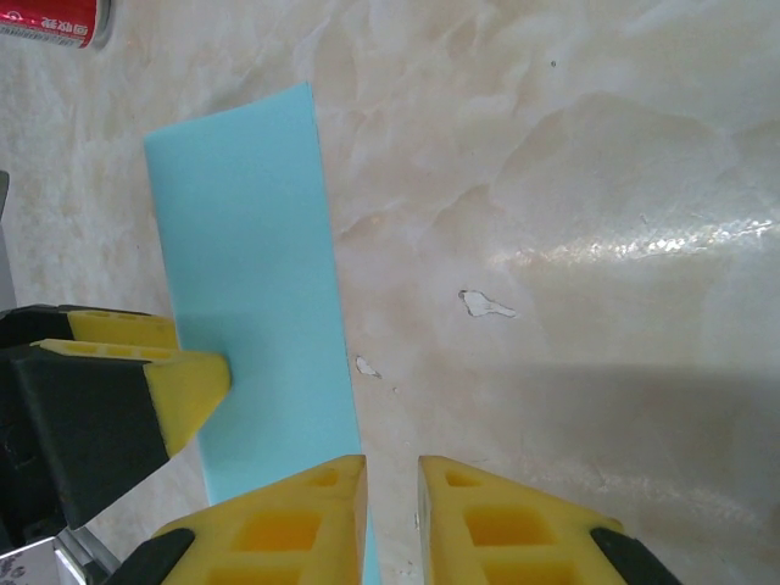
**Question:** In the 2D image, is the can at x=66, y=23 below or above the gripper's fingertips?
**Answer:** above

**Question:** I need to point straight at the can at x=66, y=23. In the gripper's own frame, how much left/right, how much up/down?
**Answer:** 17.2 centimeters left and 9.4 centimeters up

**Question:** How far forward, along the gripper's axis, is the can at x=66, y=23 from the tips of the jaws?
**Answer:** 22.3 centimeters

